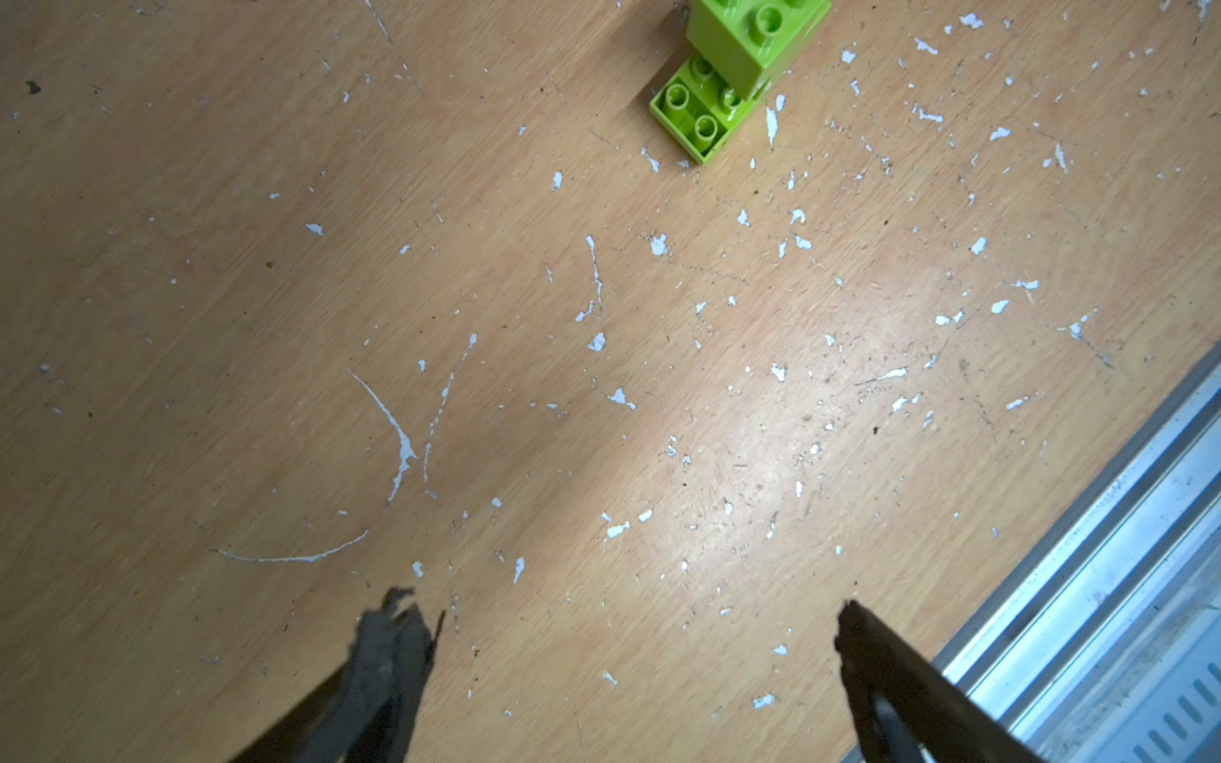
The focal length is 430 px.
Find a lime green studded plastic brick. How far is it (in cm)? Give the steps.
Position in the image: (697, 107)
Edges: (674, 75), (736, 128)
Apparent span = √((736 − 674)² + (128 − 75)²) = 82 px
True span ≈ 3.3 cm
Distance = focal length × true span ÷ apparent span = 430 × 3.3 ÷ 82 = 17.3 cm
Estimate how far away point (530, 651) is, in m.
0.204
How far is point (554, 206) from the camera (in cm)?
19.2
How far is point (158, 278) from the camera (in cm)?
18.4
